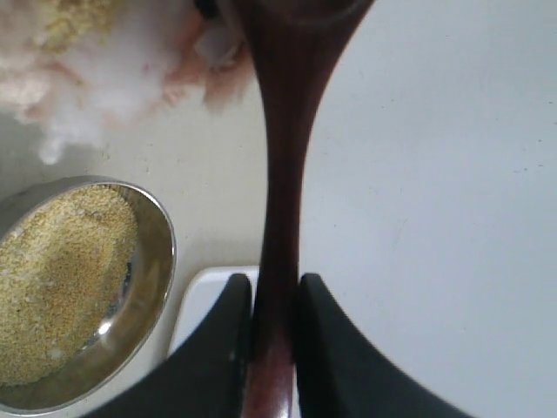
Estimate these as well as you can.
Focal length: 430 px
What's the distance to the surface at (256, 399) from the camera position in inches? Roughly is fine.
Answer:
~4 in
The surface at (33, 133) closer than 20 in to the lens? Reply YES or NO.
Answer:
YES
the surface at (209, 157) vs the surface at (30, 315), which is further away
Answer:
the surface at (209, 157)
